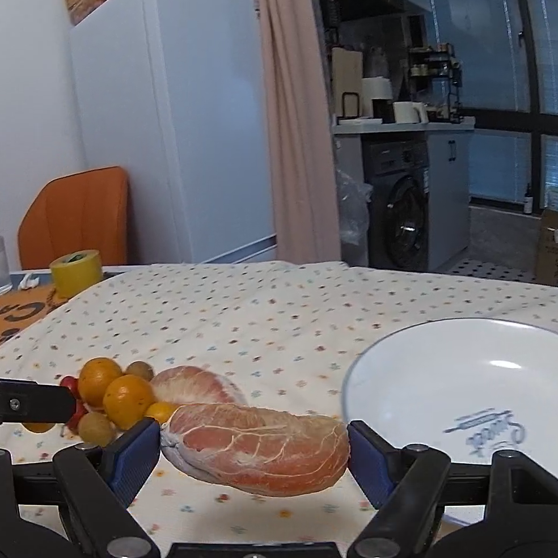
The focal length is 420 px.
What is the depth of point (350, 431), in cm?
13.3
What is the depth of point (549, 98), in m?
1.80
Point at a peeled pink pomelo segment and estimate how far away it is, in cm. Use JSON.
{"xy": [256, 451], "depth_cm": 12.6}
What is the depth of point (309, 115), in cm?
120.2
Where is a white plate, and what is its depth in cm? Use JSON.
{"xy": [470, 389], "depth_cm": 27.8}
